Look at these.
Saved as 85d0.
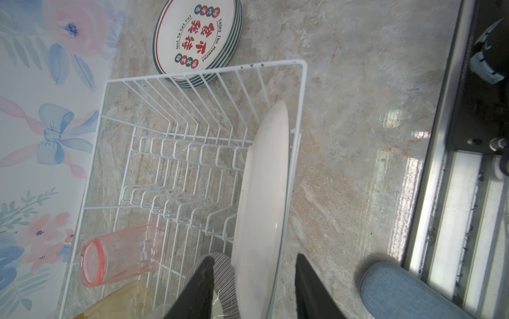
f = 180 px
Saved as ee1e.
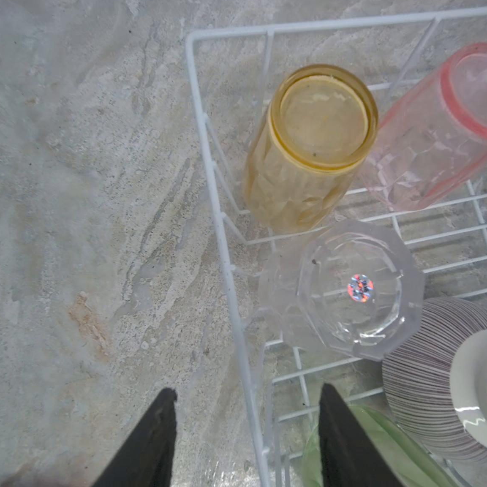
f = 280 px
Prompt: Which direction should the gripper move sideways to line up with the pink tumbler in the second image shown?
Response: Right

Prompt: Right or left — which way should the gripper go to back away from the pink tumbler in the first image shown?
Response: Right

